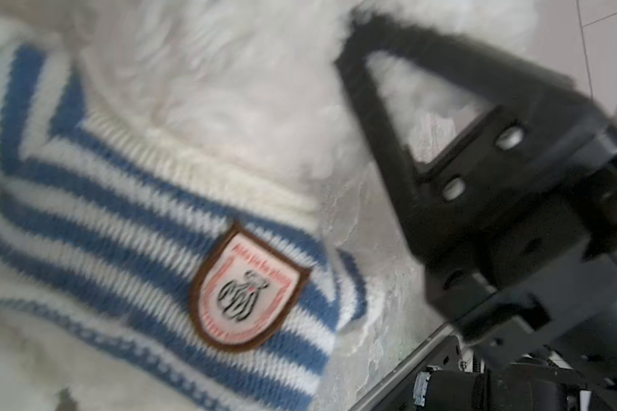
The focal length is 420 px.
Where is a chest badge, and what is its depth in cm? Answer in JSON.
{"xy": [248, 282], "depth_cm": 13.4}
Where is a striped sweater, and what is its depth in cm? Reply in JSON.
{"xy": [115, 209], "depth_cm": 12.5}
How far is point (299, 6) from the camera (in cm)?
11.3
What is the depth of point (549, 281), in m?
0.113
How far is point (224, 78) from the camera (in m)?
0.119
